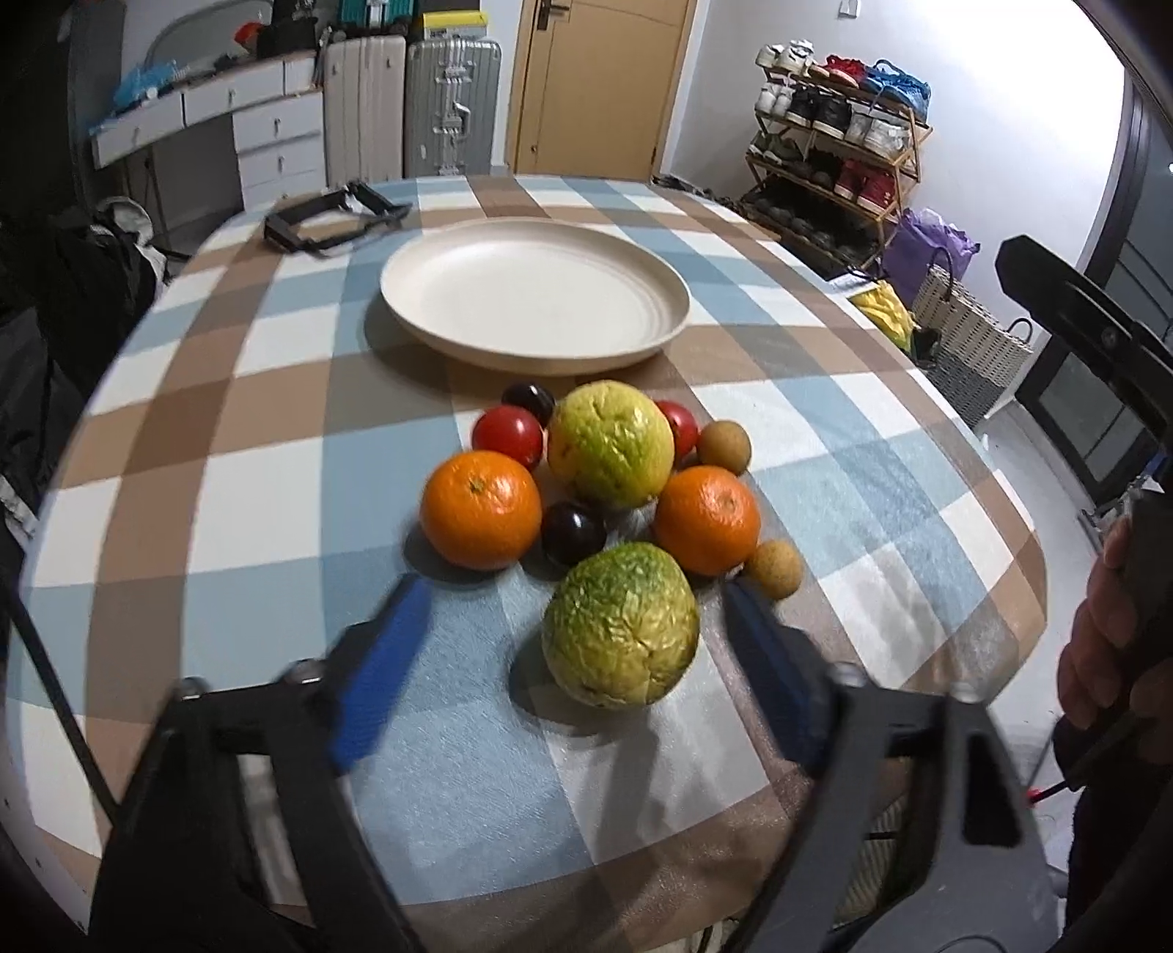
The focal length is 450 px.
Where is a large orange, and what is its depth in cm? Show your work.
Position in the image: (482, 501)
Opposite edges: (423, 494), (539, 525)
Apparent span = √((539 − 423)² + (525 − 494)²) = 120 px
Actual span ≈ 4.0 cm
Distance from the camera = focal length × actual span ÷ apparent span = 450 × 4.0 ÷ 120 = 15.0 cm
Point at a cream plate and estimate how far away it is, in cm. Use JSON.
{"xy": [519, 295], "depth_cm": 28.6}
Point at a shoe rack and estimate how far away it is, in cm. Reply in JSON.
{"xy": [906, 166], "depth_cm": 97.9}
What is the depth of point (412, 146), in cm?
131.1
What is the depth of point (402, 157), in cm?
133.4
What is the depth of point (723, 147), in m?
1.868
